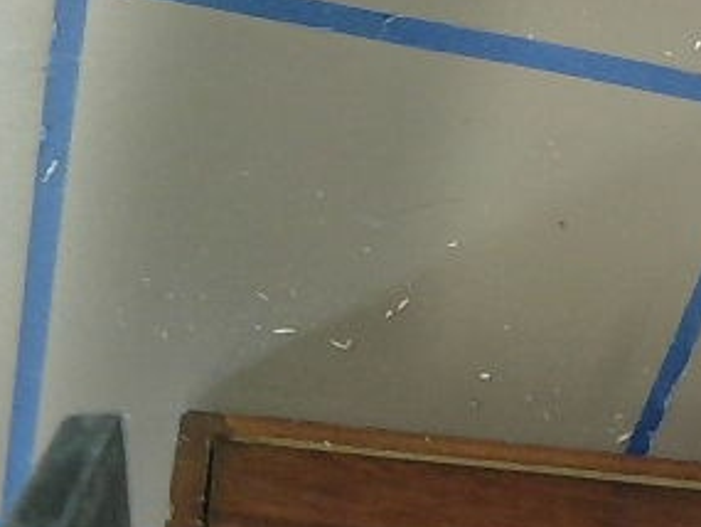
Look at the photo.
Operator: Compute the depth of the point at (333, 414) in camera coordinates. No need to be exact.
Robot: 18in
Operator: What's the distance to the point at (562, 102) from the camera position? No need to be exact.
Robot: 15in
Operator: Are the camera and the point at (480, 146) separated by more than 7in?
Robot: yes
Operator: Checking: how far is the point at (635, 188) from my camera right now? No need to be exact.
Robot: 16in
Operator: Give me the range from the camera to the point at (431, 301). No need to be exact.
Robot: 17in
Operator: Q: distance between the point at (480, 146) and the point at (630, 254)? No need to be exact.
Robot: 3in
